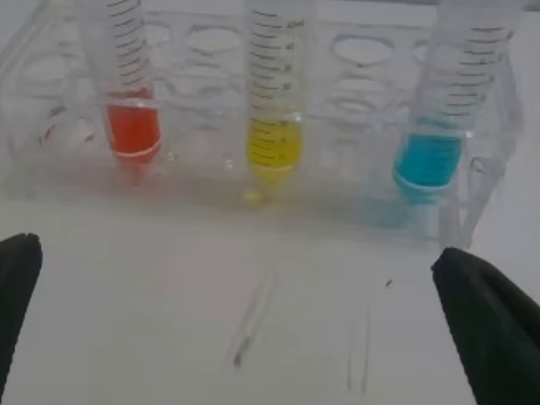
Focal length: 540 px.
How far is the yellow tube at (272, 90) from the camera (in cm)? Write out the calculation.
Actual size: about 2.5 cm
Endpoints: (248, 90), (306, 90)
Apparent size = 306 - 248 = 58 px
Distance = focal length * actual size / apparent size = 540 * 2.5 / 58 = 23.3 cm
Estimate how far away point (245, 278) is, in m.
0.263
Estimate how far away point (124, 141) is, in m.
0.270
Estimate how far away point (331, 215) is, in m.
0.284
